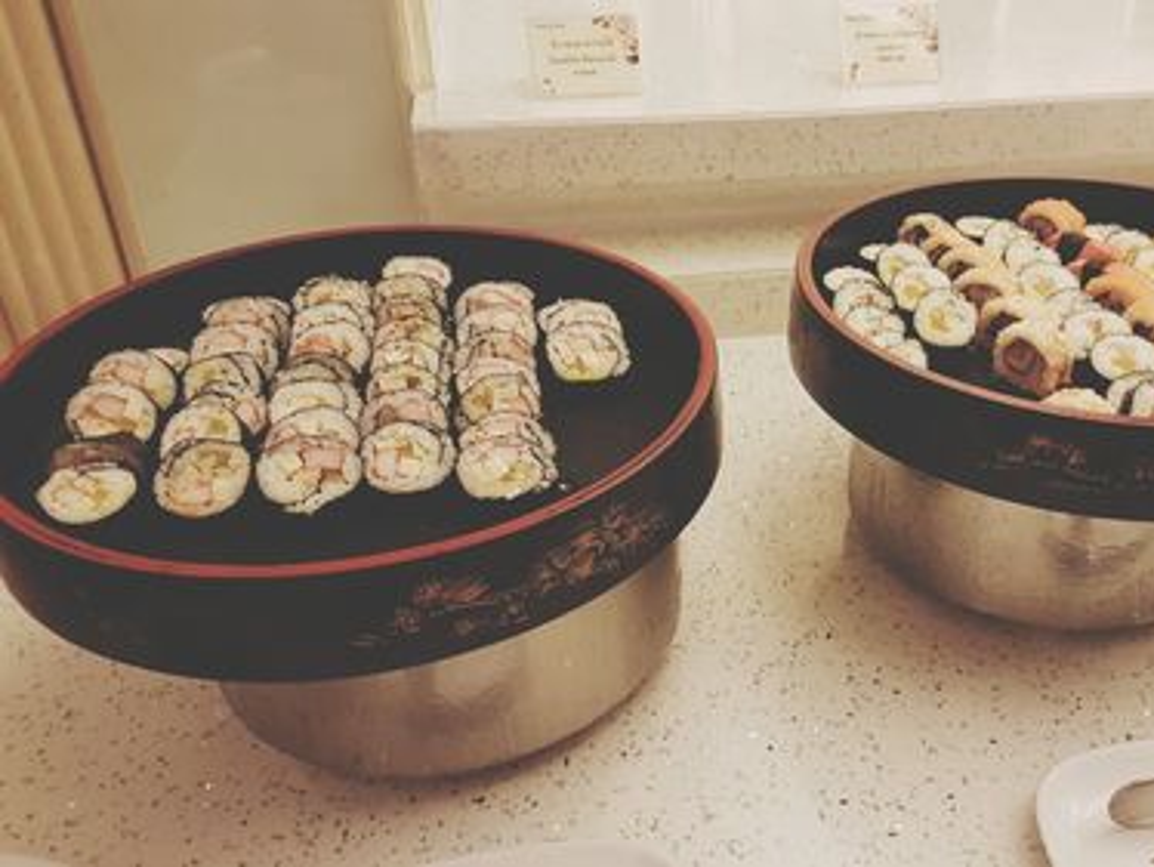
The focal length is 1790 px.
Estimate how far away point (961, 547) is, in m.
1.110
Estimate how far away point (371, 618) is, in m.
0.907
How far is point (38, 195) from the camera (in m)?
1.361
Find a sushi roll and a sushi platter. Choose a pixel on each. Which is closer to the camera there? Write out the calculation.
Sushi roll: pixel (91, 479), depth ≈ 97.9 cm
Sushi platter: pixel (1106, 347), depth ≈ 112.2 cm
Depths: 97.9 < 112.2
Closer to the camera: sushi roll
